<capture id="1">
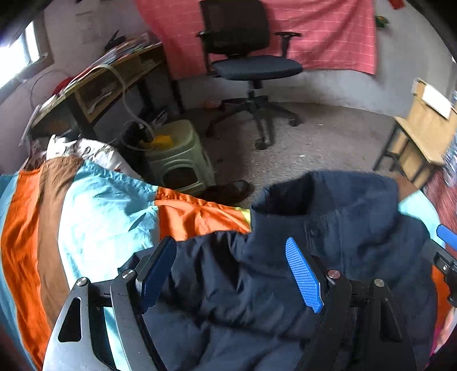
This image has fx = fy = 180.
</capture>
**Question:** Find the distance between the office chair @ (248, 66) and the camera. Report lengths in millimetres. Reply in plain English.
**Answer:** Maybe 710 millimetres.

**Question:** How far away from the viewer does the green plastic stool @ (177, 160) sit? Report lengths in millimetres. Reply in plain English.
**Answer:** It's 623 millimetres away.

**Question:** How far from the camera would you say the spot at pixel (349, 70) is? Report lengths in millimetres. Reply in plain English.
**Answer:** About 1006 millimetres.

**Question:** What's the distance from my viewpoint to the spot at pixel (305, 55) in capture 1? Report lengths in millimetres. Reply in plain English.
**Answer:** Roughly 973 millimetres from the viewpoint.

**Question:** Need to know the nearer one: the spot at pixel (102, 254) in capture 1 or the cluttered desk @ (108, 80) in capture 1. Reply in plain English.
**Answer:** The spot at pixel (102, 254) in capture 1 is closest.

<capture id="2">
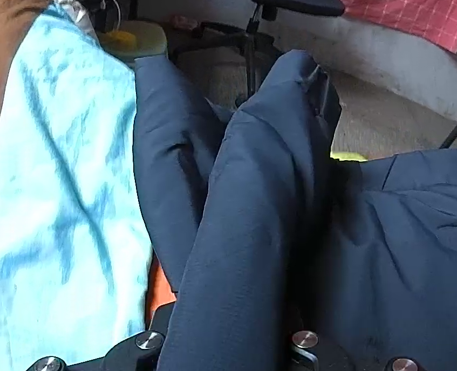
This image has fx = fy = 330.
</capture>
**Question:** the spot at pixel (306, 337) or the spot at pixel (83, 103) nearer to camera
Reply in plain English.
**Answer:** Should be the spot at pixel (306, 337).

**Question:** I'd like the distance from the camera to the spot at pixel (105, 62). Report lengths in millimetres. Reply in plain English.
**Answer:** Close to 368 millimetres.

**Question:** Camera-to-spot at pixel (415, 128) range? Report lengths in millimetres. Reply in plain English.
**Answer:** Approximately 1689 millimetres.

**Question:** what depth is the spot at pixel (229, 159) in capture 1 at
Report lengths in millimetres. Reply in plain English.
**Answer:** I'd estimate 990 millimetres.

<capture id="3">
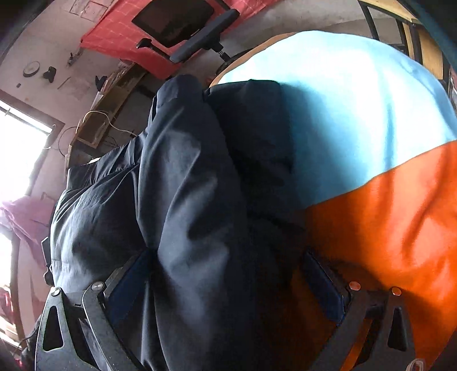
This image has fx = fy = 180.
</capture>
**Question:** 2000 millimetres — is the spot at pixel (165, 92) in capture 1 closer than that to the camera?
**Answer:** yep

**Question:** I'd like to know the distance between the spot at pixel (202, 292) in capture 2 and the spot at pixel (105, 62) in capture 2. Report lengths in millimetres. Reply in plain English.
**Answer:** roughly 366 millimetres

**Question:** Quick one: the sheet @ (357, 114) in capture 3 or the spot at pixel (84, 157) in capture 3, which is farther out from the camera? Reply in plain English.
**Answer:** It would be the spot at pixel (84, 157) in capture 3.

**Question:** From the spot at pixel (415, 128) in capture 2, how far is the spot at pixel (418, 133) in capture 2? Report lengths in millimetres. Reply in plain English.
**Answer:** Straight line: 42 millimetres.

